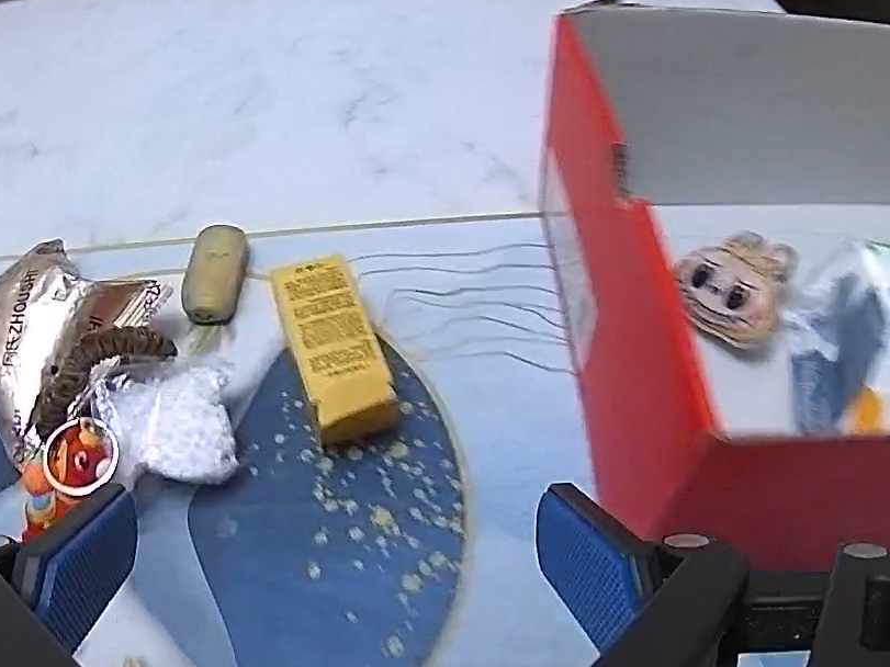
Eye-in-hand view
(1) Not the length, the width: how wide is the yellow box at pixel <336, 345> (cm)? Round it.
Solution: 3 centimeters.
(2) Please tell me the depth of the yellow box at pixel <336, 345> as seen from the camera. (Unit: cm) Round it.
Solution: 30 centimeters.
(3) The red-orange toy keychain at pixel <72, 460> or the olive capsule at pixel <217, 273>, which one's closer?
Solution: The red-orange toy keychain.
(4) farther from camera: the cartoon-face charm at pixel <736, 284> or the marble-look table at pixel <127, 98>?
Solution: The marble-look table.
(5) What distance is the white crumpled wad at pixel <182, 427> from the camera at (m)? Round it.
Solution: 0.29 meters.
